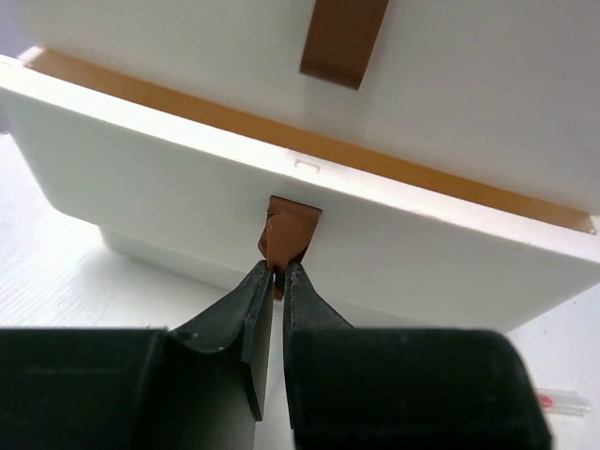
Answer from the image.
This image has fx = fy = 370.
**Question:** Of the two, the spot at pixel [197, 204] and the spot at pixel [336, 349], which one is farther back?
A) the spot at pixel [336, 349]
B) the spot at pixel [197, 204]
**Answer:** B) the spot at pixel [197, 204]

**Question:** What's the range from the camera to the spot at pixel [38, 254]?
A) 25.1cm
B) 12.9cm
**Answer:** A) 25.1cm

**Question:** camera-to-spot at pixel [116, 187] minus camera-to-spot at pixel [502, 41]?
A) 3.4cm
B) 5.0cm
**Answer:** B) 5.0cm

